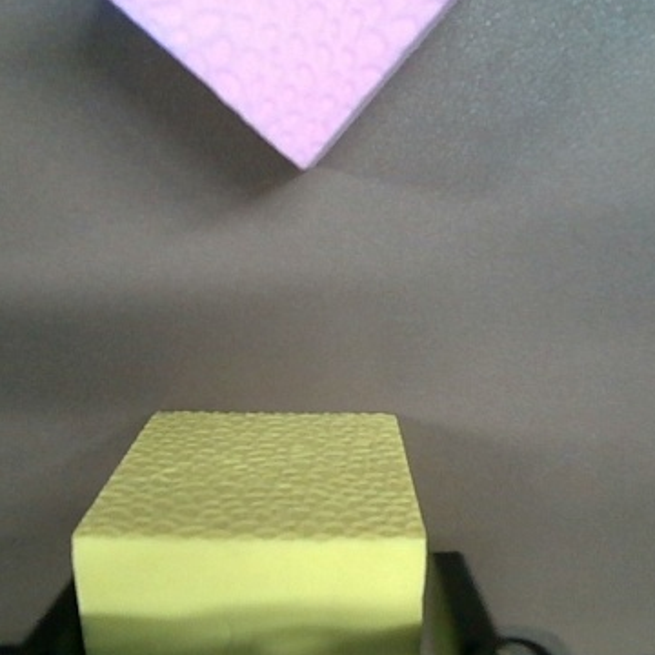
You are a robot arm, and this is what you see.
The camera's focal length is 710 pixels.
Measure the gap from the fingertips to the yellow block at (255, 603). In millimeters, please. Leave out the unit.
53
